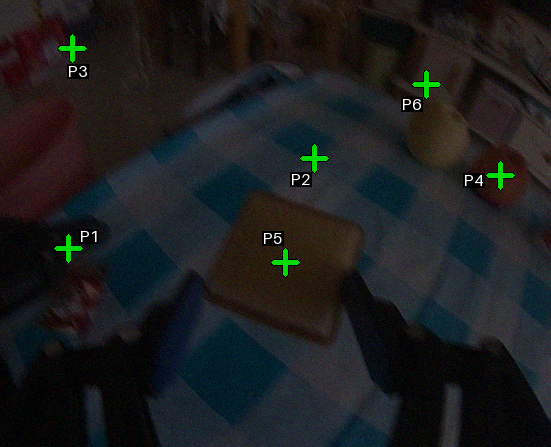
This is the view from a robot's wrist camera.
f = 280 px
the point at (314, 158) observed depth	297 mm
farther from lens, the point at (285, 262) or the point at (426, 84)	the point at (426, 84)
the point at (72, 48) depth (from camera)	1889 mm
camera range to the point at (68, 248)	142 mm
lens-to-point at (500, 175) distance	241 mm
